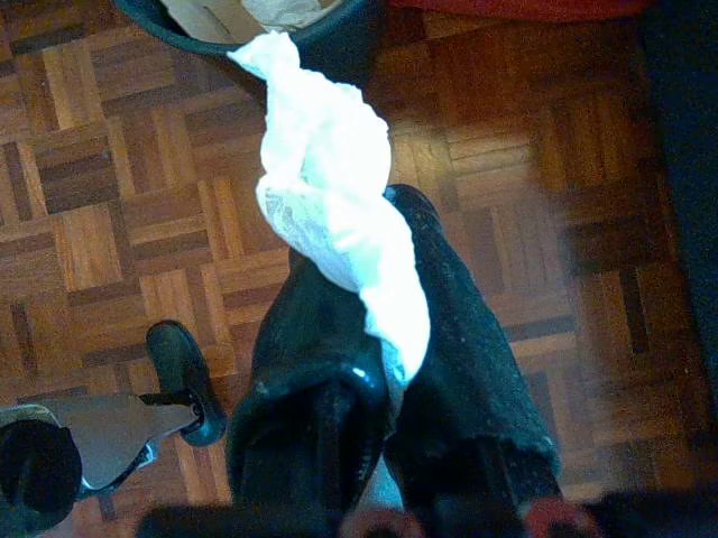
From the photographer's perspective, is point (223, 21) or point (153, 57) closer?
point (223, 21)

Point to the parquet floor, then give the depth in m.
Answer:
(101,213), 0.675 m

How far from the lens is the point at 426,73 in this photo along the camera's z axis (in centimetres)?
62.1

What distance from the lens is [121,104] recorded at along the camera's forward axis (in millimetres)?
658

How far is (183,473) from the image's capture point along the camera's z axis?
698mm

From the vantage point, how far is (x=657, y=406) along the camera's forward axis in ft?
2.041

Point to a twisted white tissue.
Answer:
[327, 189]

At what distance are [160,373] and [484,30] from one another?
0.655m

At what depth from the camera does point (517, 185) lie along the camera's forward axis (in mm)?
623

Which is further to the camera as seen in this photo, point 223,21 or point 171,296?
point 171,296

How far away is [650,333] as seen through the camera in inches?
24.29

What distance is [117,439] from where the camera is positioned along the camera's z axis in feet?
1.400

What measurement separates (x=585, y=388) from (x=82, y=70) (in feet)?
2.799

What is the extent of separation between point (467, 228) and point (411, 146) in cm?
13.8

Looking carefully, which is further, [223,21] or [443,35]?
[443,35]

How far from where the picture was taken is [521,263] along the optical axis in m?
0.636

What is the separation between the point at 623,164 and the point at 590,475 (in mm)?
438

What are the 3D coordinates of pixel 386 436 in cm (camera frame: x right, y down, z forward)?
(0.4, 2.3, 6.0)

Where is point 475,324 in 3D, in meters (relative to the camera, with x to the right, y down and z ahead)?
(0.016, 0.009, 0.064)
